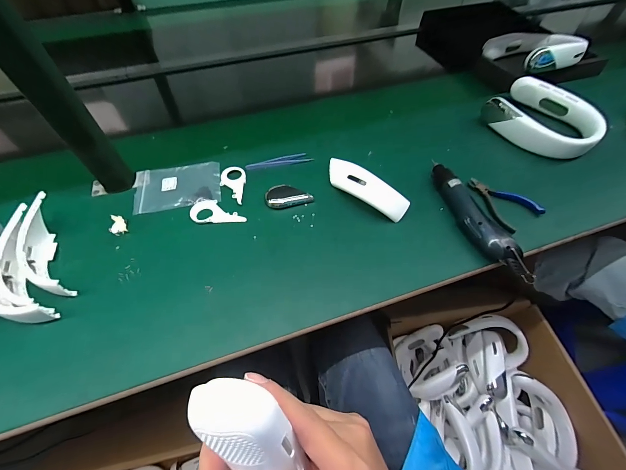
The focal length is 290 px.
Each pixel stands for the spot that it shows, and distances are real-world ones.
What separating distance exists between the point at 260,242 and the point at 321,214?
0.373 feet

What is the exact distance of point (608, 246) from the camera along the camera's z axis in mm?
682

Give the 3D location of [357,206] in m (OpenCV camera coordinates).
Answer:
(0.078, -0.051, 0.505)

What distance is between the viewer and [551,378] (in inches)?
35.02

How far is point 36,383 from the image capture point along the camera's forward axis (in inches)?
14.33

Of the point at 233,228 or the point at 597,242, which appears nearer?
the point at 233,228

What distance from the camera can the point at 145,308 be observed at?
0.417 m

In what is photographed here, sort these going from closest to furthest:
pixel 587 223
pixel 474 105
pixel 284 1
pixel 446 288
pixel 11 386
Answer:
1. pixel 11 386
2. pixel 587 223
3. pixel 474 105
4. pixel 446 288
5. pixel 284 1

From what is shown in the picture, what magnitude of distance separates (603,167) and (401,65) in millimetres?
1635

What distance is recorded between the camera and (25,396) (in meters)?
0.356

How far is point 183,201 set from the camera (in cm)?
50.7

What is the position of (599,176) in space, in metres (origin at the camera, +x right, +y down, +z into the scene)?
(0.567, -0.117, 0.568)

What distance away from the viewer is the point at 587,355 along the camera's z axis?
3.371 ft

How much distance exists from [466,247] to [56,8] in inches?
60.40

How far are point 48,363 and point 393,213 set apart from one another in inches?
20.86

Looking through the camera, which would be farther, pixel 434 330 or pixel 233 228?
pixel 434 330

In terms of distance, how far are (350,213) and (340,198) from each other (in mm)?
34

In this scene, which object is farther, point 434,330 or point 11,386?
point 434,330

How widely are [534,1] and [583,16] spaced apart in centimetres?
72.6

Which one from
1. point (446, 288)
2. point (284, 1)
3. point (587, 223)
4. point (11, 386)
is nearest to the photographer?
point (11, 386)

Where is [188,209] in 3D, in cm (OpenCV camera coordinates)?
(-21.6, -4.4, 49.5)

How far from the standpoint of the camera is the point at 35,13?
101.3 cm

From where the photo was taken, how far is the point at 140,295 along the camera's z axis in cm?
42.3
